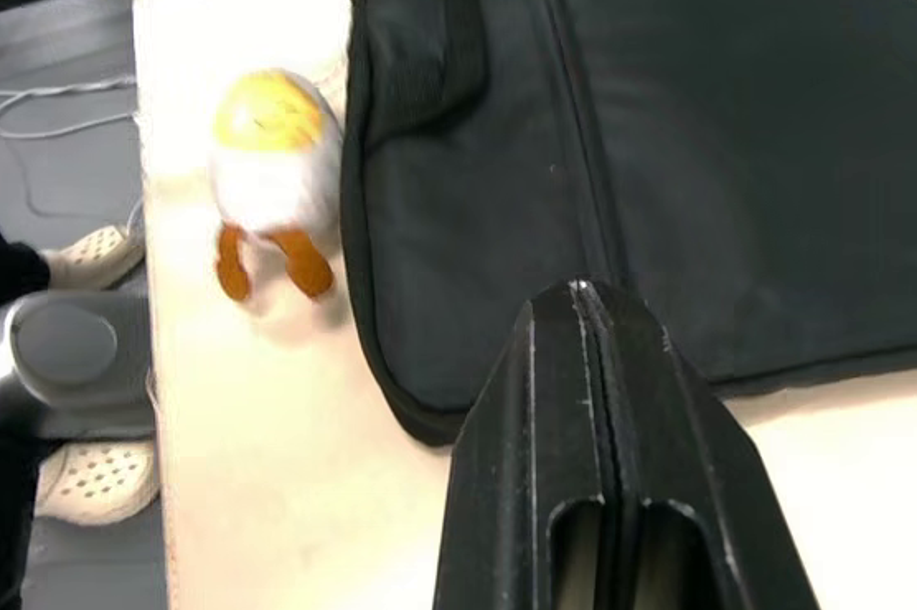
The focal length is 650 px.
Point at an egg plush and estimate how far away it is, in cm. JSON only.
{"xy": [276, 155], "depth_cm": 23.8}
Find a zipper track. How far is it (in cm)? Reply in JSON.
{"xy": [579, 134], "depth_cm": 24.8}
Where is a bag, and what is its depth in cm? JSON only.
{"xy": [645, 73], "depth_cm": 26.7}
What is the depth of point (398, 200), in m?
0.233
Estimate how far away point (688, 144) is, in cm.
24.3
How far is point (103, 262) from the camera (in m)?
1.028
